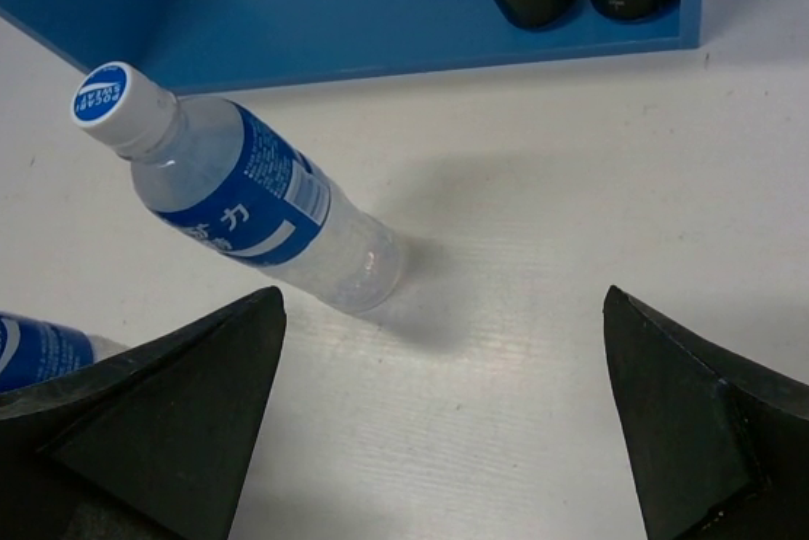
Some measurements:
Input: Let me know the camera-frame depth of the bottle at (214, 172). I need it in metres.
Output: Approximately 0.236 m
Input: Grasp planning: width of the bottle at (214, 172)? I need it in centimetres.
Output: Approximately 5.9 cm
